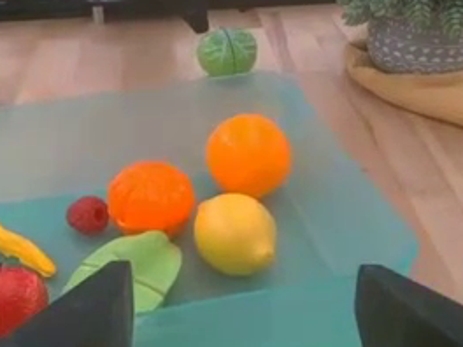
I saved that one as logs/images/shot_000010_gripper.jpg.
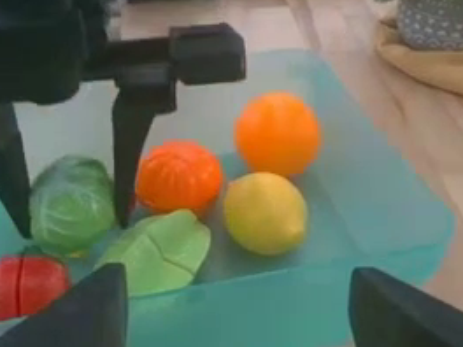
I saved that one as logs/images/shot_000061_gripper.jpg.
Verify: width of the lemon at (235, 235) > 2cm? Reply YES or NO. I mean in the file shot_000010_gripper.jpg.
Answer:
YES.
